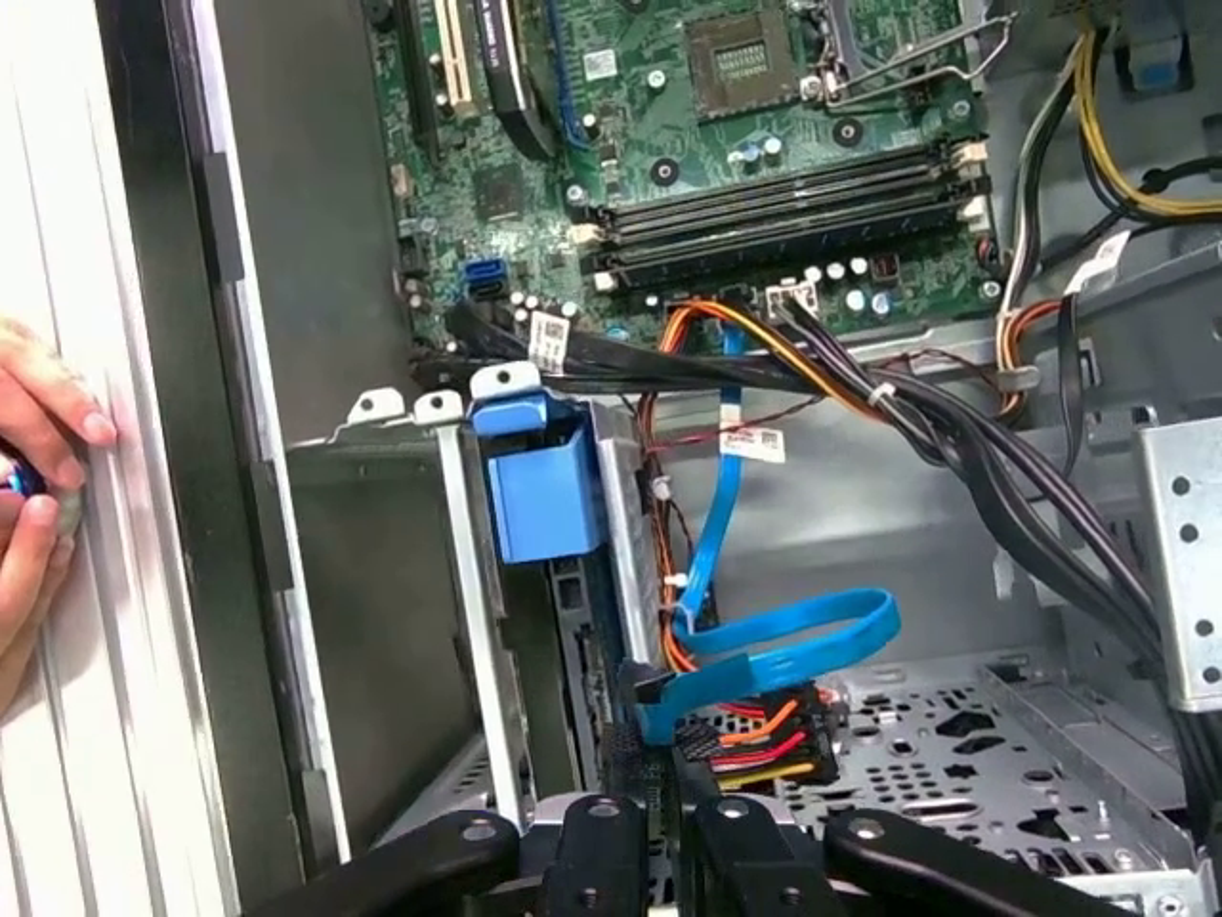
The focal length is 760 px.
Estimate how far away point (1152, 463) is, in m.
0.16
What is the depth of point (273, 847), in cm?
17.9
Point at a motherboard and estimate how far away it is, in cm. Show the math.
Position in the image: (604, 161)
Edge pixels: (389, 175), (985, 164)
Span in the image = sqrt((985 - 389)**2 + (175 - 164)**2) = 596 px
Physical span ~ 24.4 cm
Depth = focal length * physical span / span in the image = 760 * 24.4 / 596 = 31.1 cm
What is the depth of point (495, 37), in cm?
25.8
